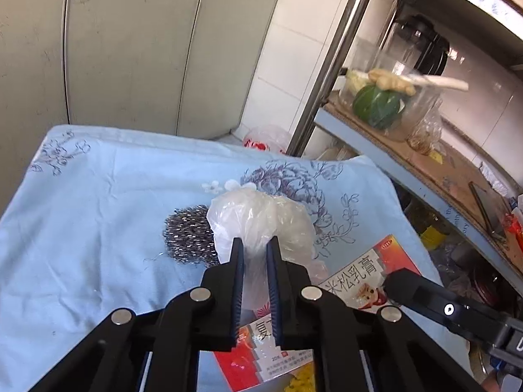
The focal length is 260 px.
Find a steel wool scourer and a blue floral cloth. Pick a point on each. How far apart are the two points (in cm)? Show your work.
Steel wool scourer: at (189, 238), depth: about 18.4 cm
Blue floral cloth: at (91, 214), depth: about 21.1 cm
Gap across the image: about 11.0 cm
Depth gap = 21.1 - 18.4 = 2.7 cm
Straight-line distance = sqrt(gap across the image^2 + depth gap^2) = sqrt(11.0^2 + 2.7^2) = 11.3 cm
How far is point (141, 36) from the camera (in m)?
0.558
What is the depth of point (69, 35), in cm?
39.9
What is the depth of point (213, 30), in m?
0.734
